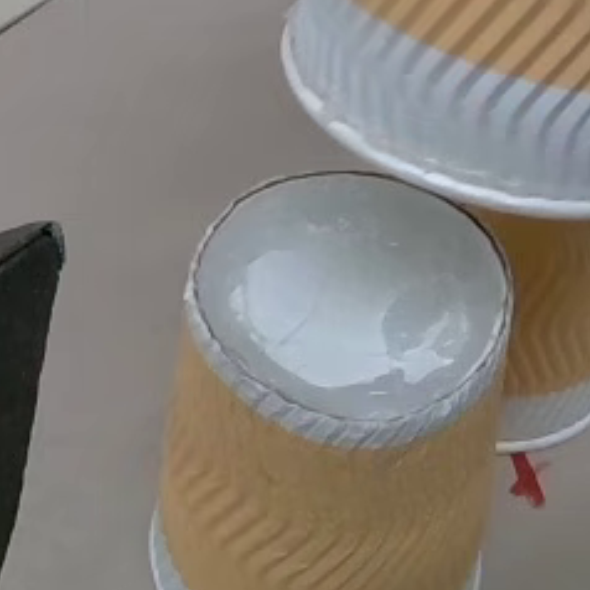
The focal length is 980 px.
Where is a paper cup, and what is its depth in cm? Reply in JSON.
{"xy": [316, 541], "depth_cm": 15.7}
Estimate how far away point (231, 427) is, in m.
0.150
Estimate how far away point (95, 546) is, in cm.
20.7
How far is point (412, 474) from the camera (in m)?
0.150
